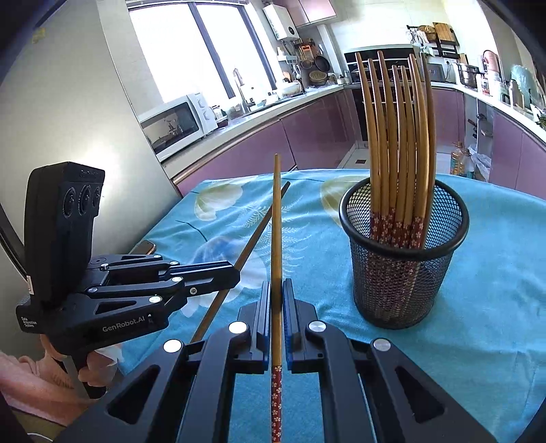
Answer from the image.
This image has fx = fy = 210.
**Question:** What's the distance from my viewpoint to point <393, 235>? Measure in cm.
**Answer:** 13.9 cm

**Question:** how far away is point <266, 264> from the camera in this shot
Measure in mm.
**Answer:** 251 mm

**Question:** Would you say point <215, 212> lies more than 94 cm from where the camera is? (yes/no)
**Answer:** no

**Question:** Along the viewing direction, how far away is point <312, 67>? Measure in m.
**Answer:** 1.986 m

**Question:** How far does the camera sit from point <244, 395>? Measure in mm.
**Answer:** 137 mm

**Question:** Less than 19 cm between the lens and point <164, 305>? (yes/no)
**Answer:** yes

